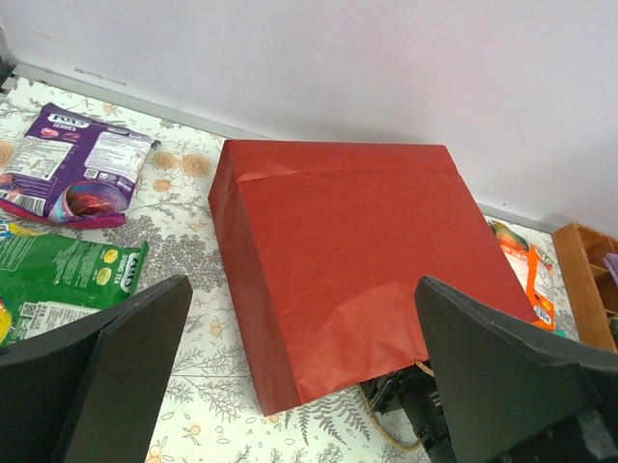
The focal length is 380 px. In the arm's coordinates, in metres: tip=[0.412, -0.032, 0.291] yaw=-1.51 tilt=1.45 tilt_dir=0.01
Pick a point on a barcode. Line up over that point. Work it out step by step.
Barcode: at (31, 203)
Where the gripper would land: (199, 396)
Error right in the image ≈ -0.196 m
Error up in the image ≈ 0.166 m
Image right, in the arm's axes = (cos(yaw), sin(yaw)) = (cos(-1.51), sin(-1.51)) = (0.061, -0.998)
Image up, in the arm's axes = (-sin(yaw), cos(yaw)) = (0.998, 0.061)
Move = error right · image right + error up · image up = -0.196 · (0.061, -0.998) + 0.166 · (0.998, 0.061) = (0.154, 0.206) m
New position = tip + move = (0.412, -0.032) + (0.154, 0.206) = (0.566, 0.174) m
Length of the move = √(0.154² + 0.206²) = 0.257 m
Lined up before the move (within 0.02 m)? 0.257 ≥ 0.02, so no
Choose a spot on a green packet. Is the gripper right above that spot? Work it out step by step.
Green packet: at (59, 280)
Where the gripper would land: (199, 396)
Error right in the image ≈ -0.145 m
Error up in the image ≈ 0.087 m
Image right, in the arm's axes = (cos(yaw), sin(yaw)) = (cos(-1.51), sin(-1.51)) = (0.061, -0.998)
Image up, in the arm's axes = (-sin(yaw), cos(yaw)) = (0.998, 0.061)
Move = error right · image right + error up · image up = -0.145 · (0.061, -0.998) + 0.087 · (0.998, 0.061) = (0.078, 0.150) m
New position = tip + move = (0.412, -0.032) + (0.078, 0.150) = (0.490, 0.118) m
Length of the move = √(0.078² + 0.150²) = 0.169 m
Lined up (within 0.02 m)? 0.169 ≥ 0.02, so no
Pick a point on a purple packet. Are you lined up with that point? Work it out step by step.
Purple packet: at (75, 164)
Where the gripper would land: (199, 396)
Error right in the image ≈ -0.171 m
Error up in the image ≈ 0.221 m
Image right, in the arm's axes = (cos(yaw), sin(yaw)) = (cos(-1.51), sin(-1.51)) = (0.061, -0.998)
Image up, in the arm's axes = (-sin(yaw), cos(yaw)) = (0.998, 0.061)
Move = error right · image right + error up · image up = -0.171 · (0.061, -0.998) + 0.221 · (0.998, 0.061) = (0.210, 0.184) m
New position = tip + move = (0.412, -0.032) + (0.210, 0.184) = (0.622, 0.152) m
Length of the move = √(0.210² + 0.184²) = 0.279 m
Lined up (within 0.02 m)? 0.279 ≥ 0.02, so no
